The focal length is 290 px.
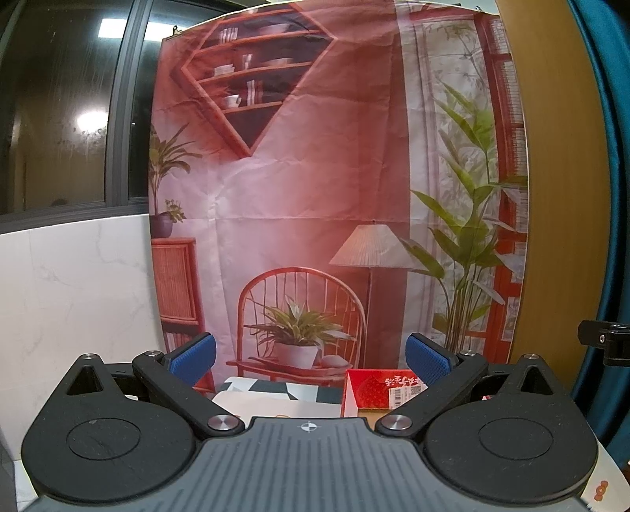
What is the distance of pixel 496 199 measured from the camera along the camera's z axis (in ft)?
2.364

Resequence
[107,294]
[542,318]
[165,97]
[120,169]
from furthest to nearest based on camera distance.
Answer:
[120,169] → [107,294] → [165,97] → [542,318]

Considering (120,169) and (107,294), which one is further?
(120,169)

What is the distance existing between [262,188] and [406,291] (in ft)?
1.698

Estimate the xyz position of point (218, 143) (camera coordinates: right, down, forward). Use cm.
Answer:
(-28.4, -37.9, 83.4)

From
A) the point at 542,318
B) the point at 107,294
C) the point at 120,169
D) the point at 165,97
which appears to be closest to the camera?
the point at 542,318

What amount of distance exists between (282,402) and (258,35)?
3.641 ft

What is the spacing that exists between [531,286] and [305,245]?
2.377 ft

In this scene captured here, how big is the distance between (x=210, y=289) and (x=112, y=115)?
3.086 ft

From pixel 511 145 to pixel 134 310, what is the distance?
1503mm

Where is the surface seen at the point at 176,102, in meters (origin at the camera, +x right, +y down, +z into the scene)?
(-0.458, -0.559, 0.826)

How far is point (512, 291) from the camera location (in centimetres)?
76.1

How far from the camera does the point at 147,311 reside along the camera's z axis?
112.3 centimetres

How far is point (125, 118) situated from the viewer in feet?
3.355

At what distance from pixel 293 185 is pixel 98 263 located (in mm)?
825

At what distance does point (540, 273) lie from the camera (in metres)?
0.705

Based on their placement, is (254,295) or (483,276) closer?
(483,276)

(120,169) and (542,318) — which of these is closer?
(542,318)

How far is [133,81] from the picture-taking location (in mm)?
992

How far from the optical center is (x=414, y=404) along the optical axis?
67mm

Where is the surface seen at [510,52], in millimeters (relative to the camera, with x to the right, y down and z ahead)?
(657, -699, 595)

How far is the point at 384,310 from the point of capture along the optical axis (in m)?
0.853

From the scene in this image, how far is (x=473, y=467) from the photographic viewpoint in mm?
41
